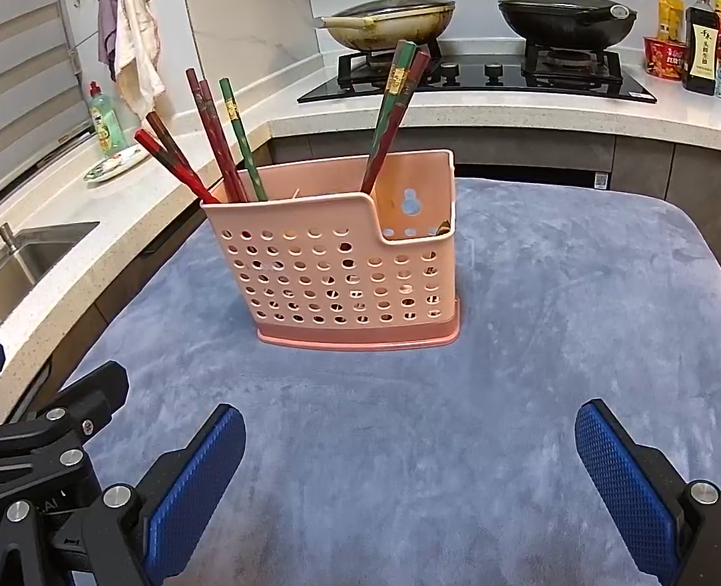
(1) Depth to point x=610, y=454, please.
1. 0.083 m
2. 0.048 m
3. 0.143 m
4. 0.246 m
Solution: 1. 0.083 m
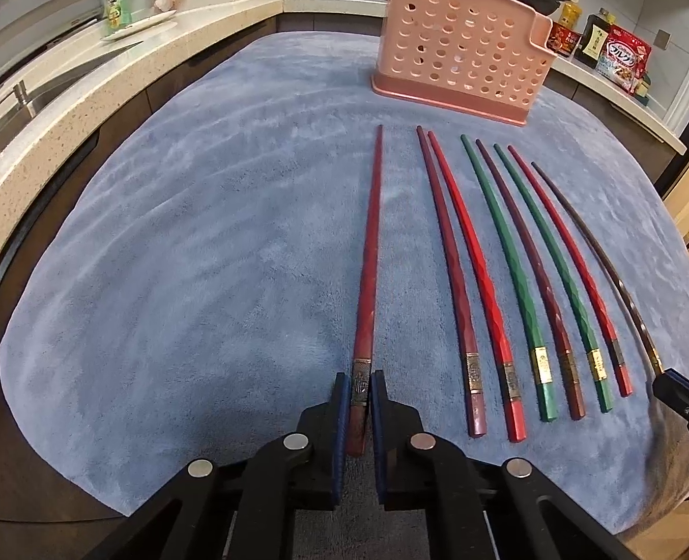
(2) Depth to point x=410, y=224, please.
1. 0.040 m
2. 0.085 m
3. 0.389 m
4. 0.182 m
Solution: 4. 0.182 m
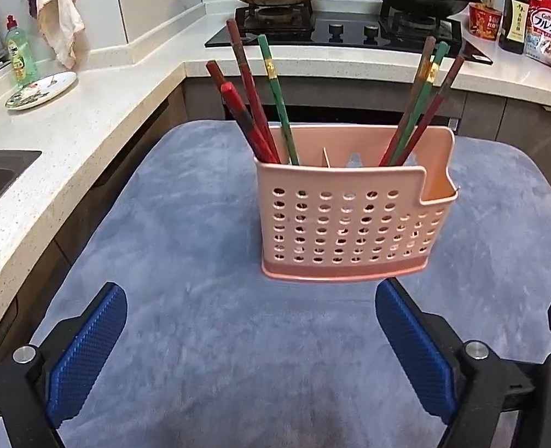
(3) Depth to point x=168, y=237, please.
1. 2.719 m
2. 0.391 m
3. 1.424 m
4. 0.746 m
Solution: 2. 0.391 m
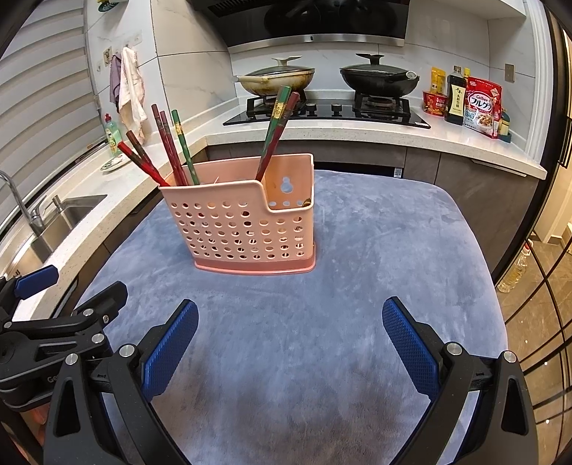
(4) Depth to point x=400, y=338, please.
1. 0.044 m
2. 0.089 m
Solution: 2. 0.089 m
